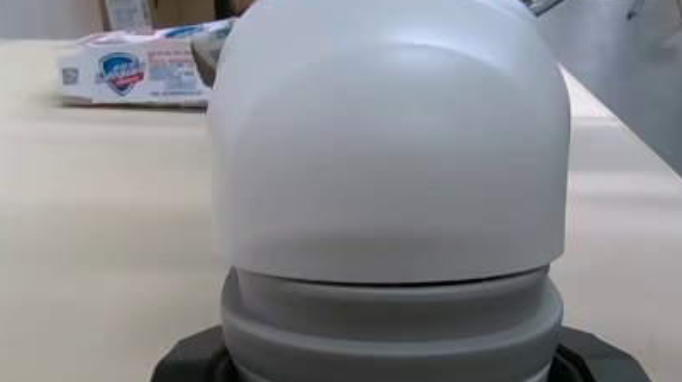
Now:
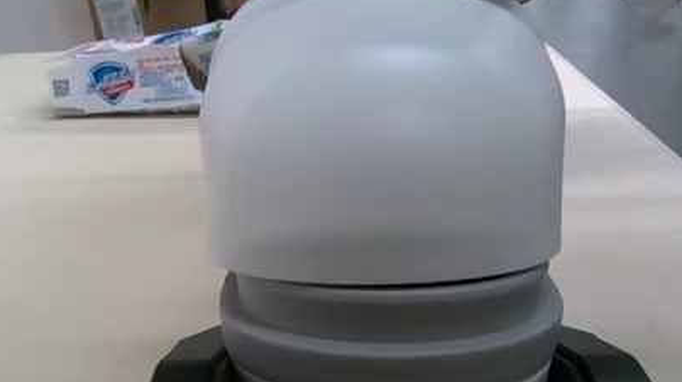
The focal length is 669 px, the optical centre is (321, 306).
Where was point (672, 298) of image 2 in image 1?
[670, 317]
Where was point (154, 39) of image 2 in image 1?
[165, 33]
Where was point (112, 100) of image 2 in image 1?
[121, 91]
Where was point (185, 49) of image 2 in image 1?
[196, 45]
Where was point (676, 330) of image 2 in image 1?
[673, 349]
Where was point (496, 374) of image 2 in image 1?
on the gripper
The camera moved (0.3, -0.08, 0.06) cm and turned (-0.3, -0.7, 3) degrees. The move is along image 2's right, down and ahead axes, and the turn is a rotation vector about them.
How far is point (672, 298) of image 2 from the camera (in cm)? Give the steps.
Match in image 1: (670, 317)
Lens distortion: small
With the camera's turn undone = (670, 317) rotated by (0.3, 0.7, -3) degrees = (680, 295)
Parallax in x = 680 − 672 = 8 px, too small to triangulate
Depth ≈ 22.6 cm
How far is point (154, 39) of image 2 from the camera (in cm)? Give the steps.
Match in image 1: (165, 33)
Lens distortion: small
With the camera's turn undone = (165, 33) rotated by (0.3, 0.7, -3) degrees = (159, 38)
Parallax in x = 159 − 154 = 5 px, too small to triangulate
Depth ≈ 43.0 cm
